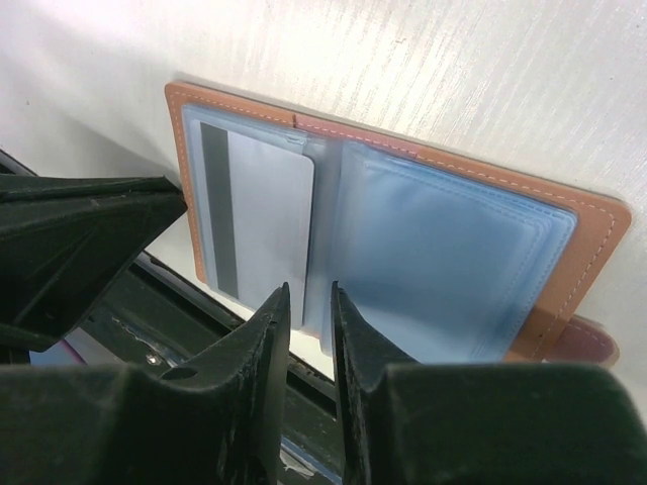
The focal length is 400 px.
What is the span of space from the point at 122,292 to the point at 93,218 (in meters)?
0.140

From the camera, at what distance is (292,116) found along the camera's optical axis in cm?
13.3

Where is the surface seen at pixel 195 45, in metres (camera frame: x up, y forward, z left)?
(0.072, 0.142, 0.047)

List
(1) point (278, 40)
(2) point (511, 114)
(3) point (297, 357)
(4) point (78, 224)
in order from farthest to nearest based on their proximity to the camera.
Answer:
(3) point (297, 357) → (4) point (78, 224) → (1) point (278, 40) → (2) point (511, 114)

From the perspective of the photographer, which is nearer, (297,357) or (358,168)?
(358,168)

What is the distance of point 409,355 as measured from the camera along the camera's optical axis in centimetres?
15.9

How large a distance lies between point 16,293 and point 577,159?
198 mm

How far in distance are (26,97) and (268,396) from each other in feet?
0.722

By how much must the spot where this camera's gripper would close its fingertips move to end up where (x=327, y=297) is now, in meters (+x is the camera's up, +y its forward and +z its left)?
(-0.003, 0.019, -0.006)

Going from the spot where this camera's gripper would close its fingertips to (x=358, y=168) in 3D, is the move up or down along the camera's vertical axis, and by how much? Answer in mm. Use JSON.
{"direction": "up", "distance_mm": 45}

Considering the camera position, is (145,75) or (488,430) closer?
(488,430)

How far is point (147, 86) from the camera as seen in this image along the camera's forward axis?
164mm

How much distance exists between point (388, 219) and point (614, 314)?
0.240 ft

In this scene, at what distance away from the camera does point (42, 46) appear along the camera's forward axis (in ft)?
0.607

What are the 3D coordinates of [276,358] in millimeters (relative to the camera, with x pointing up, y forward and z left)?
(-34, 117, 15)

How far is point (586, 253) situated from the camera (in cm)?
10.9

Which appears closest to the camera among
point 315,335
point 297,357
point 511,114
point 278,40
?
point 511,114

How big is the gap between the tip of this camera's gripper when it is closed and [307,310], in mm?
31

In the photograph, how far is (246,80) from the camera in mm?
139

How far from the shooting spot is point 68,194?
0.511 ft

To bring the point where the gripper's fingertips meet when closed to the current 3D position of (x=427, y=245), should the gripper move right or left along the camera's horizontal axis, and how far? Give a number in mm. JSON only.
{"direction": "right", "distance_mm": 39}

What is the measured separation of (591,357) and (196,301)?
20.2 centimetres

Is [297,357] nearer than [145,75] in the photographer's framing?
No

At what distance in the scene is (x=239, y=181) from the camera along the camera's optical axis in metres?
0.158

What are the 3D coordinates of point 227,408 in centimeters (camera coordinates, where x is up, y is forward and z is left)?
(-2.7, 6.4, 1.6)

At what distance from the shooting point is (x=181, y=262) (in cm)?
21.9

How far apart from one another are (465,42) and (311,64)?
4.7 centimetres
